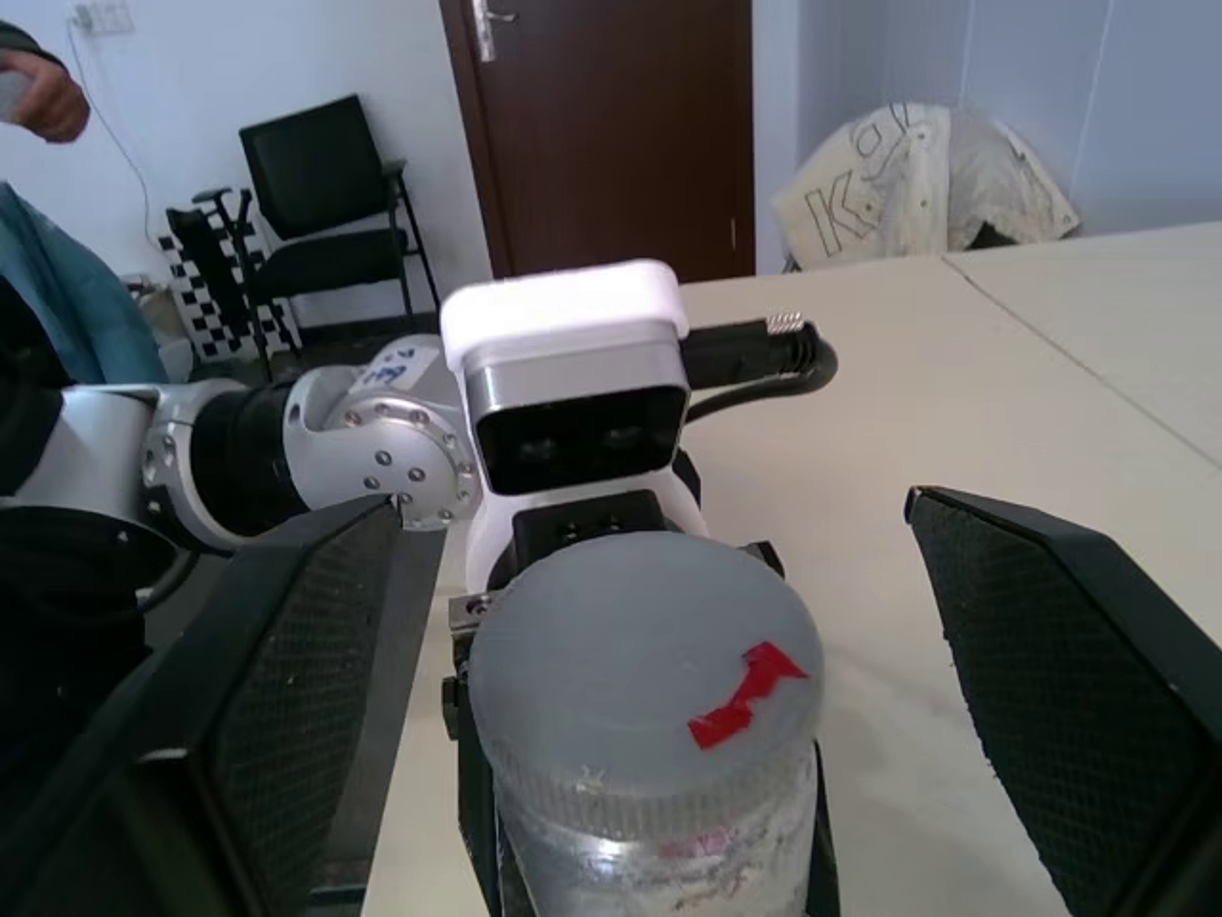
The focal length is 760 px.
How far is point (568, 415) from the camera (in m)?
0.133
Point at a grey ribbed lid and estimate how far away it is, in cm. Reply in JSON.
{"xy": [617, 640], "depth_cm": 8.9}
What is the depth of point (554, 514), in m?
0.165
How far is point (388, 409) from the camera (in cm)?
22.9
